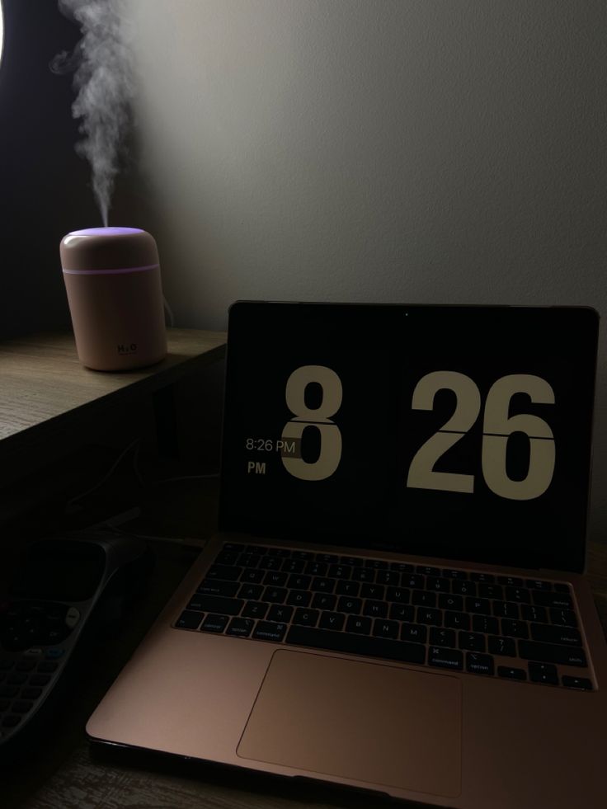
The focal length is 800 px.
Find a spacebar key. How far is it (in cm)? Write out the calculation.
Pixel: (357, 644)
Opposite edges: (288, 634), (425, 654)
Span in pixels = sqrt((425 - 288)^2 + (654 - 634)^2) = 138 px
Actual span ≈ 9.4 cm
Distance = focal length * actual span / span in pixels = 800 * 9.4 / 138 = 54.5 cm
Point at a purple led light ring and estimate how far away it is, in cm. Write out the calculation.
Pixel: (110, 270)
Opposite edges: (65, 273), (159, 265)
Span in pixels = sqrt((159 - 65)^2 + (273 - 265)^2) = 94 px
Actual span ≈ 7.4 cm
Distance = focal length * actual span / span in pixels = 800 * 7.4 / 94 = 63.0 cm
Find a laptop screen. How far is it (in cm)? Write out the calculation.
Pixel: (411, 427)
Opposite edges: (227, 414), (590, 444)
Span in pixels = sqrt((590 - 227)^2 + (444 - 414)^2) = 364 px
Actual span ≈ 29.1 cm
Distance = focal length * actual span / span in pixels = 800 * 29.1 / 364 = 64.0 cm
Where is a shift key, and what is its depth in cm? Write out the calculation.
Pixel: (215, 604)
Opposite edges: (190, 602), (242, 607)
Span in pixels = sqrt((242 - 190)^2 + (607 - 602)^2) = 52 px
Actual span ≈ 3.8 cm
Distance = focal length * actual span / span in pixels = 800 * 3.8 / 52 = 58.5 cm
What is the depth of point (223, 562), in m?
0.622
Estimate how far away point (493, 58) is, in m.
0.666
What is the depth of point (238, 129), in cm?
76.0
